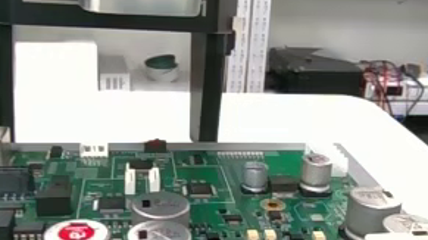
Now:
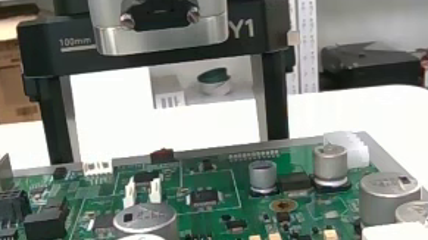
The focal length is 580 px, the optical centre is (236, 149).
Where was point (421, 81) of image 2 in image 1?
[362, 92]
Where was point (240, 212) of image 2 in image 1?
[234, 207]
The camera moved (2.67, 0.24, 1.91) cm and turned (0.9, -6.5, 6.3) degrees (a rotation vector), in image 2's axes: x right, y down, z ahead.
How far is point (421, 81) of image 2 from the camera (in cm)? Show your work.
In image 1: (362, 92)
Lens distortion: small
With the camera's turn undone = (362, 92) rotated by (-0.9, 6.5, -6.3) degrees = (426, 82)
Parallax in x = 426 - 421 = 5 px, too small to triangulate
Depth by eye: about 267.0 cm
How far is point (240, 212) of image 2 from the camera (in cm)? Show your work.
In image 1: (234, 207)
Lens distortion: small
With the camera's turn undone = (234, 207) rotated by (-0.9, 6.5, -6.3) degrees = (307, 213)
Parallax in x = 307 - 240 = 67 px
Pixels from centre = 307 - 236 = 71 px
Depth = (focal length * move right - pixels from centre * move ahead) / parallax = (580 * 2.67 - 71 * 1.91) / 67 = (1548.6 - 135.61) / 67 = 1412.99 / 67 = 21.1 cm
